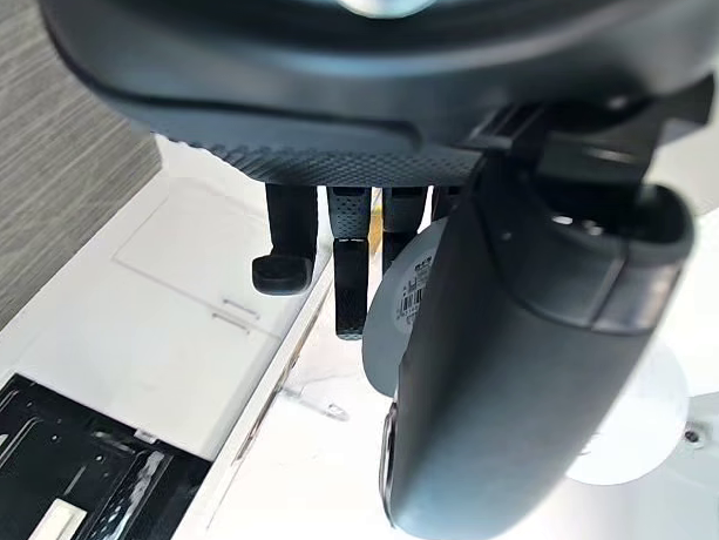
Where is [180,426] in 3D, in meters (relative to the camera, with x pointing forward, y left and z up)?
(1.125, 0.578, -0.505)

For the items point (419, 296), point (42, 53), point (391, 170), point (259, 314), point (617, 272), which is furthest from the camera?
point (259, 314)

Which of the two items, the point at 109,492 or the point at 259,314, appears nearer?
the point at 109,492

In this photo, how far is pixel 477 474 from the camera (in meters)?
0.060

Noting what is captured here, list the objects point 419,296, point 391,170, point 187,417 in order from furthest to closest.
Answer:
1. point 187,417
2. point 419,296
3. point 391,170

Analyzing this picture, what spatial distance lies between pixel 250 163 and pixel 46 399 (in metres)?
1.420

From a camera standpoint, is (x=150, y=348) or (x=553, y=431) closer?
(x=553, y=431)

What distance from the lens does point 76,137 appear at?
1076 millimetres

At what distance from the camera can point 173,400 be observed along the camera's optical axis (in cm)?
115.5

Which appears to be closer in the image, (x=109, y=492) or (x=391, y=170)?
(x=391, y=170)

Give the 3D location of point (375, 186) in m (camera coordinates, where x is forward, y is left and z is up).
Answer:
(0.100, -0.005, 0.024)

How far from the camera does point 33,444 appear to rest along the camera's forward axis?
1.012 metres

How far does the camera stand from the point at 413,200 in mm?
134

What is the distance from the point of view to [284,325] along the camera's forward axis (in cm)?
133.5

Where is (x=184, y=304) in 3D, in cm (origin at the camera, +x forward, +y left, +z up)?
(131.0, 64.4, -12.8)

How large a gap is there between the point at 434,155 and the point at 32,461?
1449mm

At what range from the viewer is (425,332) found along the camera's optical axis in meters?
0.061

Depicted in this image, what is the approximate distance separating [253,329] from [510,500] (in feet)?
4.425

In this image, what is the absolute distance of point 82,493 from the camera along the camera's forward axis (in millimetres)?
990

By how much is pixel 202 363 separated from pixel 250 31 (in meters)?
1.351

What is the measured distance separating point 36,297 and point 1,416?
37.7 centimetres

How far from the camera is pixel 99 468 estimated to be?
3.366 ft

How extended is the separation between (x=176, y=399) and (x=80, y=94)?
94.7cm
